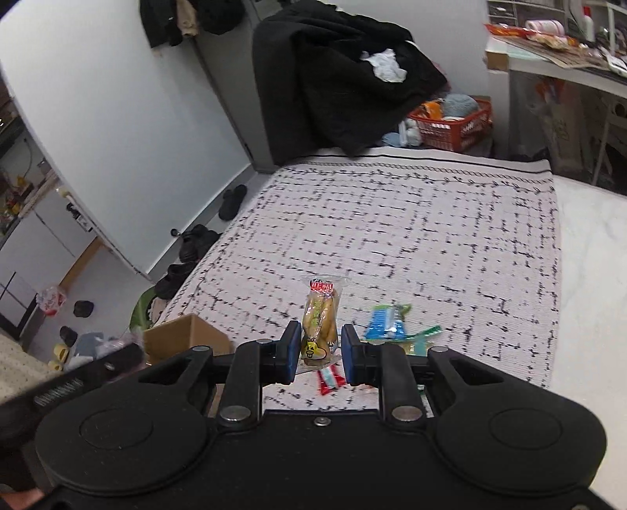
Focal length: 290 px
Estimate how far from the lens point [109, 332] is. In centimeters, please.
Approx. 122.5 cm
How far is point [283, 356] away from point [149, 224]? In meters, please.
Approx. 1.460 m
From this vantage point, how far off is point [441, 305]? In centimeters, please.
Approx. 34.0 cm
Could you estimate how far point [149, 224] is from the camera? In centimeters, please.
Approx. 126.7 cm
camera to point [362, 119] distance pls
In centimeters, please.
Approx. 59.5 cm
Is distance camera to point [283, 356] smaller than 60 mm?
No
